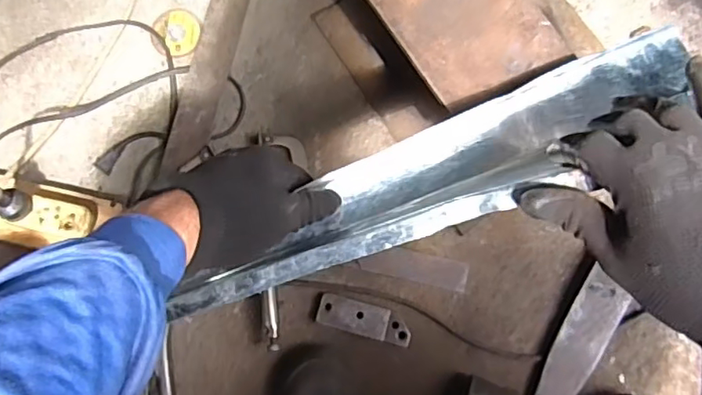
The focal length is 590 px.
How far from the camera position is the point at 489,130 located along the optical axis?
509 mm

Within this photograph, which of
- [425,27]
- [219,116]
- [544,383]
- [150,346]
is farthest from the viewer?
[219,116]

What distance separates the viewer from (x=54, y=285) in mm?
300

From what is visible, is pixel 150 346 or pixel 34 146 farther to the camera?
pixel 34 146

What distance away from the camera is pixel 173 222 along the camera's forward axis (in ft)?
1.16

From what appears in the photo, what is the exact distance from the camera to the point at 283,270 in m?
0.46

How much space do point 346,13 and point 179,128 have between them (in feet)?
0.90

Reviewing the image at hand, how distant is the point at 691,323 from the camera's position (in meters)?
0.33

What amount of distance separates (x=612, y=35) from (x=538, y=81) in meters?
0.34

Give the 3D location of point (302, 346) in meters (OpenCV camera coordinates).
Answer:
(-0.059, 0.184, 0.721)

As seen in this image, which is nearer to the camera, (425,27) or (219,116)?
(425,27)

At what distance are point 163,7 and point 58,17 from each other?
0.495 feet

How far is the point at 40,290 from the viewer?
29.6cm

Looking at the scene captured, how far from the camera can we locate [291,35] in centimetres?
80.4

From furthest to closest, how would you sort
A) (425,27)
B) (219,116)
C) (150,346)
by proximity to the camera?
(219,116) → (425,27) → (150,346)

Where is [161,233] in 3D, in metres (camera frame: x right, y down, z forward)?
(-0.112, 0.021, 0.344)

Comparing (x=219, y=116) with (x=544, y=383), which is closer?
(x=544, y=383)

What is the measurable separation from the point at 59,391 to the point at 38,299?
49 millimetres

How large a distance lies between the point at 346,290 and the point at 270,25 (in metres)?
0.38

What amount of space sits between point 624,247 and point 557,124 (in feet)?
0.62

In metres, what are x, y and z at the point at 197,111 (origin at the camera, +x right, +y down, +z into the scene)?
(-0.198, -0.111, 0.757)

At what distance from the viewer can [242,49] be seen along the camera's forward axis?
2.606ft

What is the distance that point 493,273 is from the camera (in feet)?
2.41
